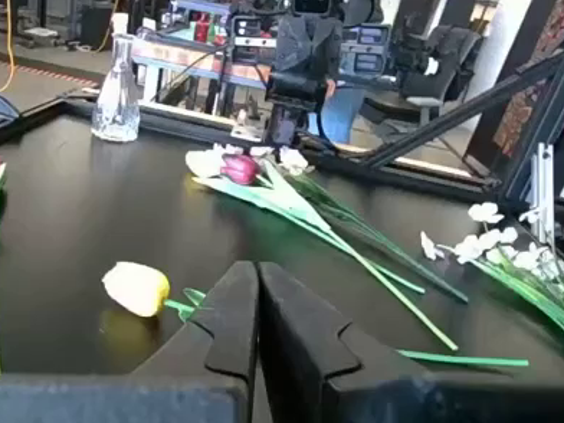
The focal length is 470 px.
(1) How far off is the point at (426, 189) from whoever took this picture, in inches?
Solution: 30.1 in
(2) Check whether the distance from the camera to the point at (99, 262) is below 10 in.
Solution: no
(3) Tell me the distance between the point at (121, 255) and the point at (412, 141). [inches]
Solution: 19.7 in
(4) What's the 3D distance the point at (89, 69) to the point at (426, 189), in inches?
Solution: 196.7 in
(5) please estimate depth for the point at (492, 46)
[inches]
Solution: 162.3 in
